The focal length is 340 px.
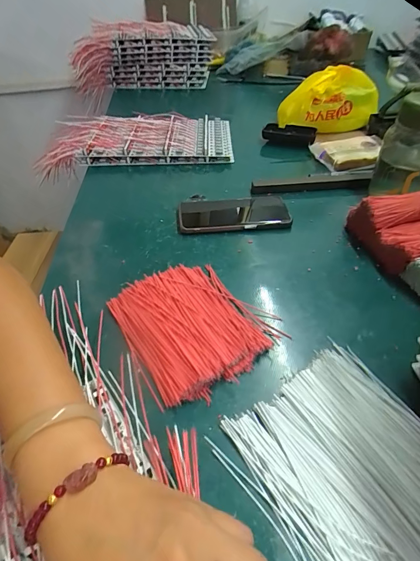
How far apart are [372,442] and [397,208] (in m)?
0.30

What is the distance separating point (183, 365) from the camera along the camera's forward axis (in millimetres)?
315

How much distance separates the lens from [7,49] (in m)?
1.12

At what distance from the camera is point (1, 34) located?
1.09 m

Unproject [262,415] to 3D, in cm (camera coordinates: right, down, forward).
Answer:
(4.4, 11.4, 29.0)

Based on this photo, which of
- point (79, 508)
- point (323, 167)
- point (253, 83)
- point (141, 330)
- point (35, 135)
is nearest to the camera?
point (79, 508)

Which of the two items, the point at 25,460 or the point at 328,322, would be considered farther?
the point at 328,322

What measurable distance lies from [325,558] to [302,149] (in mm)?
644

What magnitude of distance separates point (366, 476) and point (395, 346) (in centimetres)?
14.5

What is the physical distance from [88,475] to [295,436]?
0.16m

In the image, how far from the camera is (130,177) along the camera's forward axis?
2.174ft

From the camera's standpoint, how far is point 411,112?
0.45 m

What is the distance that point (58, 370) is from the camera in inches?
10.02

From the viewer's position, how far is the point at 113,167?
666mm

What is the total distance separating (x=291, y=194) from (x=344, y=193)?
0.09 metres

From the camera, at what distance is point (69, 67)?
41.59 inches

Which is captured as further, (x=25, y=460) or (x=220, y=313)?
(x=220, y=313)

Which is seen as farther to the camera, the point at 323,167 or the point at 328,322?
the point at 323,167

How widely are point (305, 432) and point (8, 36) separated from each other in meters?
1.41

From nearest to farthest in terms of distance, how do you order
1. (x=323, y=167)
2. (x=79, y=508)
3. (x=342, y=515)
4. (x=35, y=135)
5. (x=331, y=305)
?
(x=79, y=508), (x=342, y=515), (x=331, y=305), (x=323, y=167), (x=35, y=135)

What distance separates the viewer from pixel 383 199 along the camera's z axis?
0.44 m

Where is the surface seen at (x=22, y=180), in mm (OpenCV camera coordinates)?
(-855, -455, 1564)

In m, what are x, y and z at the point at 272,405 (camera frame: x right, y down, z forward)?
(0.053, 0.107, 0.293)
